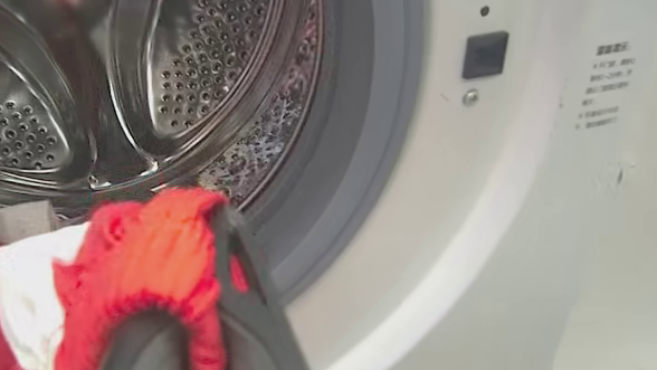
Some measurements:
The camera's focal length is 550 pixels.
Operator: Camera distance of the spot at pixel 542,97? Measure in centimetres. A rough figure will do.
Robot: ~29 centimetres
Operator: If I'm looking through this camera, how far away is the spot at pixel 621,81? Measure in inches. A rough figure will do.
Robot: ~11 inches
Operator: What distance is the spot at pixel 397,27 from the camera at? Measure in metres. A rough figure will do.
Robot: ~0.25 metres
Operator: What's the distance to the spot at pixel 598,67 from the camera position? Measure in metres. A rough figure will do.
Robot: ~0.28 metres
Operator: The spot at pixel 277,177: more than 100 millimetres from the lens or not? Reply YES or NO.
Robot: YES
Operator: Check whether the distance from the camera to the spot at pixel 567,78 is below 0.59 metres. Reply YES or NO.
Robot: YES
